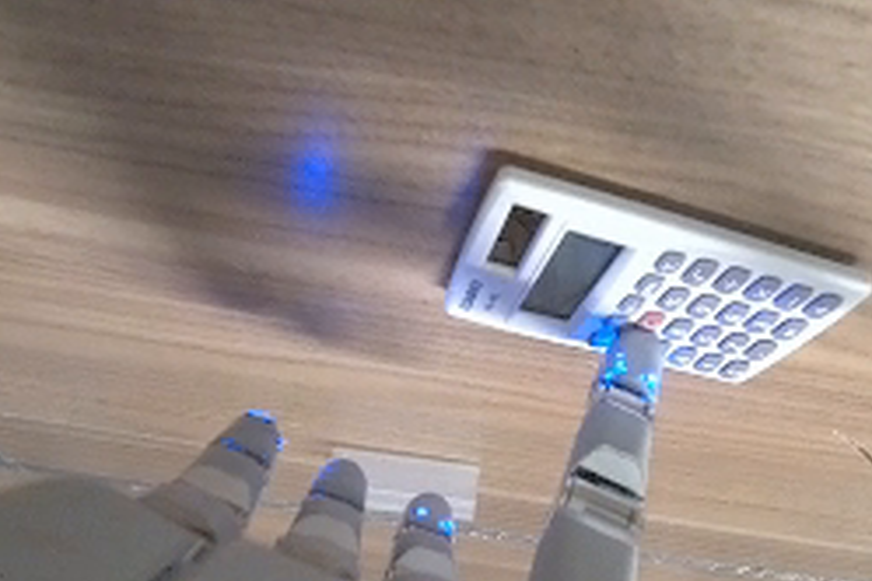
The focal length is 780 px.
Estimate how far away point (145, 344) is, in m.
0.25
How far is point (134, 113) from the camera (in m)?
0.15
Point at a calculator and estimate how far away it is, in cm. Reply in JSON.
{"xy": [583, 260], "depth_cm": 16.5}
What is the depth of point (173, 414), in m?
0.31
